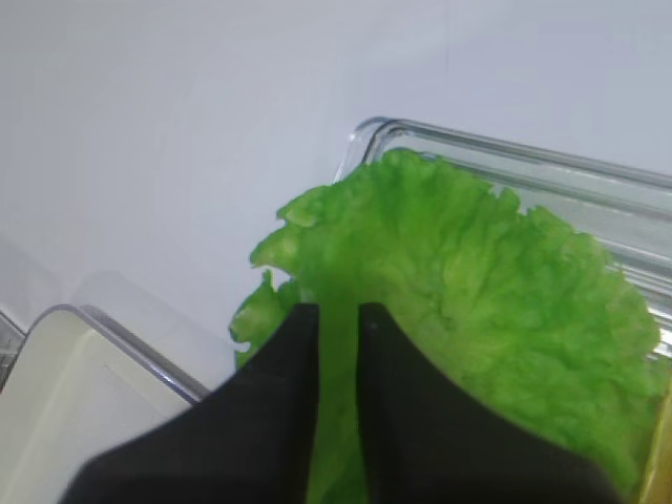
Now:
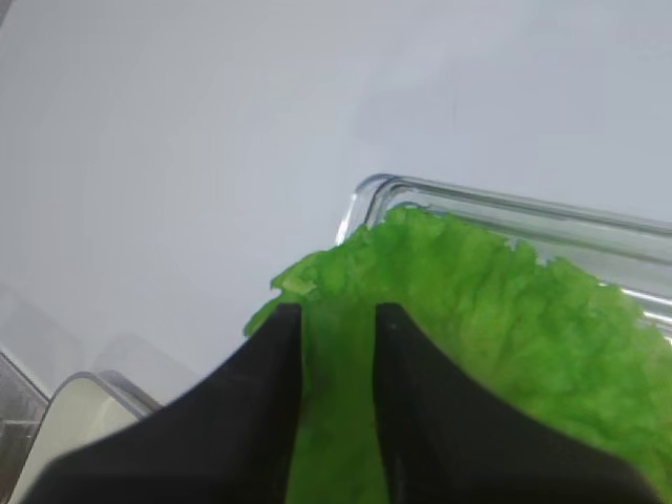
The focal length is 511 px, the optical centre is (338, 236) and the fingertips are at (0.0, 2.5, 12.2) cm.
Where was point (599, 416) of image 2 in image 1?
[564, 348]
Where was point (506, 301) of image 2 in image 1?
[487, 244]
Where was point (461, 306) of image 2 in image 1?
[446, 246]
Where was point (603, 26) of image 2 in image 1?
out of view
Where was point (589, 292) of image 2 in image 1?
[564, 239]
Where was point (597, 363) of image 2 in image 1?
[566, 302]
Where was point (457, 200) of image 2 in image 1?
[450, 144]
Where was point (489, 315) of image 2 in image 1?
[471, 256]
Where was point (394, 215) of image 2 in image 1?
[389, 157]
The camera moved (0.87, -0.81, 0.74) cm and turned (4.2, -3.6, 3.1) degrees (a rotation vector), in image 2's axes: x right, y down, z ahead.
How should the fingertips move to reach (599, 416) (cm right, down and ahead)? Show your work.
Same point in image 1: (564, 348)
Lens distortion: small
Without the rotation = (564, 348) rotated by (-4.2, 3.6, -3.1) degrees = (615, 378)
Shift in y = 378 - 416 = -38 px
Pixels from centre = 378 - 236 = 142 px
Depth = (focal length * move down - pixels from centre * move ahead) / shift = (511 * (-0.81) - 142 * 0.74) / (-38) = (-413.91 - 105.08) / (-38) = -518.99 / (-38) = 13.7 cm
Right of the camera = (x - centre x) * depth / focal length = (599 - 338) * 13.7 / 511 = 7.0 cm
Down from the camera = (y - centre y) * depth / focal length = (416 - 236) * 13.7 / 511 = 4.8 cm
From the fingertips = (right, down, depth) - fingertips = (7.0, 4.8, 13.7) - (0.0, 2.5, 12.2) = (7.0, 2.3, 1.5) cm
Is that point where the fingertips would close? no
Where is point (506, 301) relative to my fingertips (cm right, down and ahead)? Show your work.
Same point in image 1: (487, 244)
Lens distortion: small
Without the rotation = (487, 244) rotated by (-4.2, 3.6, -3.1) degrees = (524, 273)
Shift in y = 273 - 301 = -28 px
Pixels from centre = 273 - 236 = 37 px
Depth = (focal length * move down - pixels from centre * move ahead) / shift = (511 * (-0.81) - 37 * 0.74) / (-28) = (-413.91 - 27.38) / (-28) = -441.29 / (-28) = 15.8 cm
Right of the camera = (x - centre x) * depth / focal length = (506 - 338) * 15.8 / 511 = 5.2 cm
Down from the camera = (y - centre y) * depth / focal length = (301 - 236) * 15.8 / 511 = 2.0 cm
From the fingertips = (right, down, depth) - fingertips = (5.2, 2.0, 15.8) - (0.0, 2.5, 12.2) = (5.2, -0.5, 3.6) cm
Is that point where the fingertips would close? no
